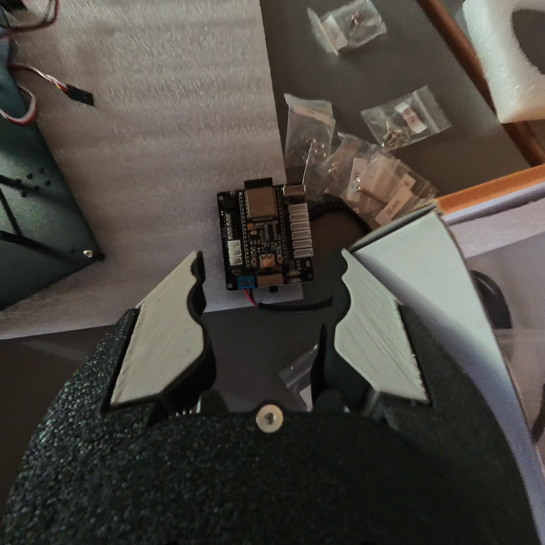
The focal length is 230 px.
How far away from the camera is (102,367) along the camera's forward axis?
2.63 inches

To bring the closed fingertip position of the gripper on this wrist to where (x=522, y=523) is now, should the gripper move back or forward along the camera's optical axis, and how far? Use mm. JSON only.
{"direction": "back", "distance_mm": 111}

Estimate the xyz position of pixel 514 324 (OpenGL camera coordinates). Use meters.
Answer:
(0.154, -0.033, -0.145)

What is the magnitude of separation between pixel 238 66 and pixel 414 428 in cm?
24.4

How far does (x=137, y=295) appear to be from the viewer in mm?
154

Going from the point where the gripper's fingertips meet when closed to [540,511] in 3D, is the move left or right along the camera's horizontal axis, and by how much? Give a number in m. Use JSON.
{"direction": "right", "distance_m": 0.085}

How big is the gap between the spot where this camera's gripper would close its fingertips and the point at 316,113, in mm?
112

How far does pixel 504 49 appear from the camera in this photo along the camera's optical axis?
0.589ft

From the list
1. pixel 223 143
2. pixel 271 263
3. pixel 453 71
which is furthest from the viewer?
pixel 453 71

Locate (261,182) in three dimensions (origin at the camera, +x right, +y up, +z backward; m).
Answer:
(-0.007, 0.058, -0.146)

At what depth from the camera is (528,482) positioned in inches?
2.87

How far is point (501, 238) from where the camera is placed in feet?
0.314

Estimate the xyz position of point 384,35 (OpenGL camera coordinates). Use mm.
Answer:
(95, 201, -194)

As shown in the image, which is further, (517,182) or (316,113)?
(316,113)

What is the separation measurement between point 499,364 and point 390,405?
0.153ft

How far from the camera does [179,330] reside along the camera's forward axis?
3.09 inches

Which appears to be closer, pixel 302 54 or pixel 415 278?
pixel 415 278

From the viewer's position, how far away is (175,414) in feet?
0.213

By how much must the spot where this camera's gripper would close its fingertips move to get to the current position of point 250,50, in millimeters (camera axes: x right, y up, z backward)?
(-17, 162, -31)

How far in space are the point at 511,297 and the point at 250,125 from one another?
0.216 m

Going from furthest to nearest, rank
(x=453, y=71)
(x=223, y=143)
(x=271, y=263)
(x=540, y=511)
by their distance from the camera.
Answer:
1. (x=453, y=71)
2. (x=223, y=143)
3. (x=271, y=263)
4. (x=540, y=511)

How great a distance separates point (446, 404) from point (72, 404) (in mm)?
95

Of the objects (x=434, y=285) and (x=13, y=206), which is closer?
(x=434, y=285)

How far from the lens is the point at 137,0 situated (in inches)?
7.24

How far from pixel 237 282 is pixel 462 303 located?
11.2cm

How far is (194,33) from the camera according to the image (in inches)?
7.19

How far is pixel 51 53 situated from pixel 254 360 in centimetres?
27.5
